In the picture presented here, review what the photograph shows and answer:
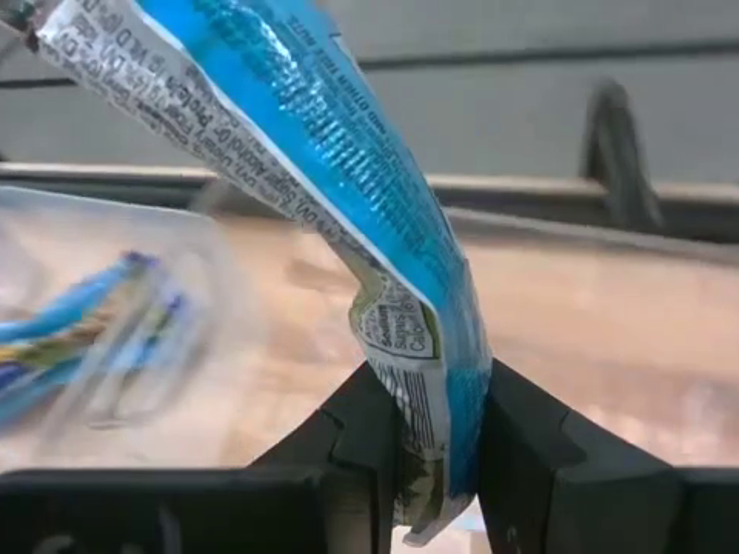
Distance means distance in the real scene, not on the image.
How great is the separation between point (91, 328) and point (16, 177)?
0.817 ft

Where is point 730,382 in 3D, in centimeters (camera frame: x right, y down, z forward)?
(16.5, 4.8, 22.4)

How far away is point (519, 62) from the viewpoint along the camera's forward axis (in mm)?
1652

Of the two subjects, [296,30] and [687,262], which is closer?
[296,30]

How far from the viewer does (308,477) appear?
0.036m

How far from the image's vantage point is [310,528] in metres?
0.037

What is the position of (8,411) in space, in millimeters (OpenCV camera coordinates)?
(-212, 79, 295)

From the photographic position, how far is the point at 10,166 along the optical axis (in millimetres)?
449

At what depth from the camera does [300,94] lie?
6.4 centimetres

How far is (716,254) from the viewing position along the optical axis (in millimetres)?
259

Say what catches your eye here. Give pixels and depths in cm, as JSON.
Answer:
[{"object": "bar", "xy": [300, 125], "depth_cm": 6.4}]

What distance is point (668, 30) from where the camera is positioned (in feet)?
5.094

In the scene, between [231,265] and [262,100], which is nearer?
[262,100]

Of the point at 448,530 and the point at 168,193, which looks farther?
the point at 168,193

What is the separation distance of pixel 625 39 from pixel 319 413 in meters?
1.888

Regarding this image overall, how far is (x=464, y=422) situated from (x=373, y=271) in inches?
1.19

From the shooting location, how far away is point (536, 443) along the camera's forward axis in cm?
6.5

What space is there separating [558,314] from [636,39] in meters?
1.693
